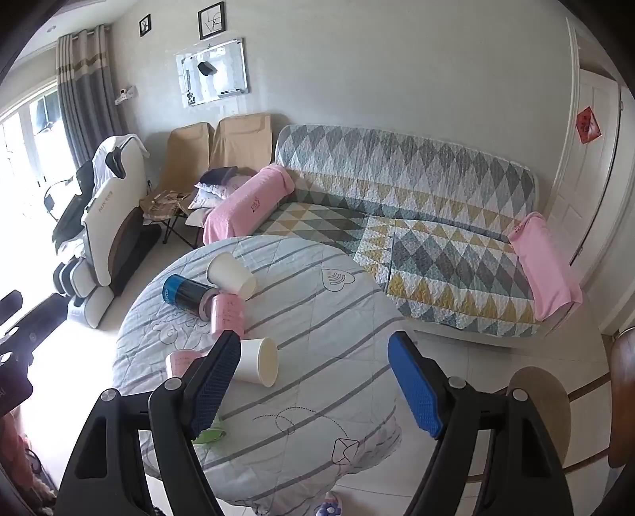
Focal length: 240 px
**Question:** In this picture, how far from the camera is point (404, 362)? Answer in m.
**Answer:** 0.10m

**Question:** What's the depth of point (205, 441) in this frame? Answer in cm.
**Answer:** 26cm

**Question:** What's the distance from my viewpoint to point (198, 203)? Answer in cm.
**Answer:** 141cm

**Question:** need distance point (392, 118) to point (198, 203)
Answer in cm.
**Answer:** 129cm

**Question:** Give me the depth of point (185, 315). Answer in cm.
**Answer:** 43cm

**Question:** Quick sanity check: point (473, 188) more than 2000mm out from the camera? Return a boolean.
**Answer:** False

